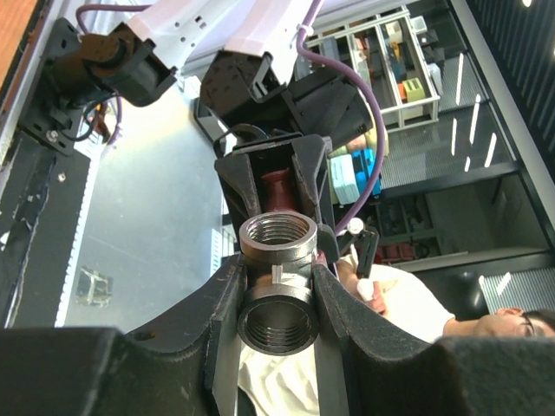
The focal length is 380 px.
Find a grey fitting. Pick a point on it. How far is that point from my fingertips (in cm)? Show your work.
Where the fingertips would meet: pixel (278, 258), depth ≈ 14.9 cm
Grey fitting: pixel (277, 320), depth ≈ 11.6 cm
Forward = object depth − fingertip depth = 11.6 − 14.9 = -3.3 cm
Right of the fingertips ≈ 0.0 cm
Down from the fingertips ≈ 1.5 cm
Total distance = √(forward² + right² + down²) = √((-3.3)² + 0.0² + 1.5²) = 3.6 cm
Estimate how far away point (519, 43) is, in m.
3.768
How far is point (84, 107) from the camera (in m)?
0.516
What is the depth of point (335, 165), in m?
4.139
